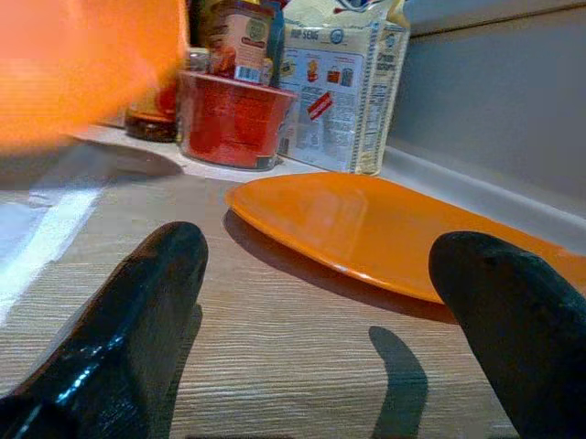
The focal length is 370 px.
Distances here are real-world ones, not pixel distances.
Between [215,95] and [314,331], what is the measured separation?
0.273m

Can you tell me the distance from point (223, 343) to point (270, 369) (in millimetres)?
17

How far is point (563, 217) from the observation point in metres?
0.303

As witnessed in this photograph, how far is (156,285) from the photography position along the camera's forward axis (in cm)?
6.9

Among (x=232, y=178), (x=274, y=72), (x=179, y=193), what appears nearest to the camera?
(x=179, y=193)

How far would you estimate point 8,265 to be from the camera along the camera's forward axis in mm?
133

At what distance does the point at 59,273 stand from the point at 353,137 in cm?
36.0

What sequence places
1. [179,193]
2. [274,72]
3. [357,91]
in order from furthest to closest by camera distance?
1. [274,72]
2. [357,91]
3. [179,193]

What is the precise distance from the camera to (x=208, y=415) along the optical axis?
97 millimetres

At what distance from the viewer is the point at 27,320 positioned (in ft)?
0.358

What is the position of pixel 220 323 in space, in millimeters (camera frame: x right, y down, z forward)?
(-26, 38, 127)

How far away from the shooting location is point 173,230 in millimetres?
92

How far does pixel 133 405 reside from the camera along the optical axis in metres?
0.060

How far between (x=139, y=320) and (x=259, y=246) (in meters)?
0.130

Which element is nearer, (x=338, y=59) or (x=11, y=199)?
(x=11, y=199)

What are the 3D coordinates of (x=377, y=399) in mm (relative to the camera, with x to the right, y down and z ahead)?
(26, 58, 114)

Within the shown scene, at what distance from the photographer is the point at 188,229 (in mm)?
95

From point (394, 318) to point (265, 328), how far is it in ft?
0.182

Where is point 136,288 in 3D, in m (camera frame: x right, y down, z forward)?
(-0.028, 0.013, 0.066)

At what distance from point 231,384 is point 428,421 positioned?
0.064m

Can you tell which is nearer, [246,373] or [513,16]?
[246,373]

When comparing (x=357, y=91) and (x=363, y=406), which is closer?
(x=363, y=406)

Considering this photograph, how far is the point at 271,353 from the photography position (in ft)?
0.389
